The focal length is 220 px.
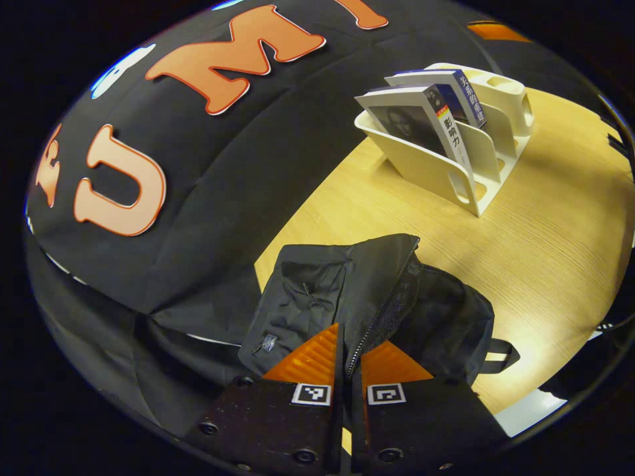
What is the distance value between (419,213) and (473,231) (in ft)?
0.399

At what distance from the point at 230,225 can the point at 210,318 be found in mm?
558

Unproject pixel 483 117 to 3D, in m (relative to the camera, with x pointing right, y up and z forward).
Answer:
(0.266, 0.235, 0.210)

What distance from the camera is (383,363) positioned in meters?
0.084

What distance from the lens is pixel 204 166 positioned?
46.2 centimetres

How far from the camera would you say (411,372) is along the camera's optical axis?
0.072 m

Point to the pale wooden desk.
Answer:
(553,252)

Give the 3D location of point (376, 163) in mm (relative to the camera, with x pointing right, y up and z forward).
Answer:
(158, 237, 538)

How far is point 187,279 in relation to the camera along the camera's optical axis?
668 millimetres

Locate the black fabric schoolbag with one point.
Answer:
(374, 305)

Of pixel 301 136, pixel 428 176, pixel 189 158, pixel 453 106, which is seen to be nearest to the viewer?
pixel 453 106

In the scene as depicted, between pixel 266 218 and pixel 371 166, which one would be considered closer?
pixel 371 166

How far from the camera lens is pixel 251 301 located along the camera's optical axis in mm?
898

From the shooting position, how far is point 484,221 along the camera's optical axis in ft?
0.916

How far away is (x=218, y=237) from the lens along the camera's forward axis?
62.6cm

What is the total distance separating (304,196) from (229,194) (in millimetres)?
245

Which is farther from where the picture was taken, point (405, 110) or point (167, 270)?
point (167, 270)

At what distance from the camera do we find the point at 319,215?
2.007 feet

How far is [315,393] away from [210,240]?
660mm
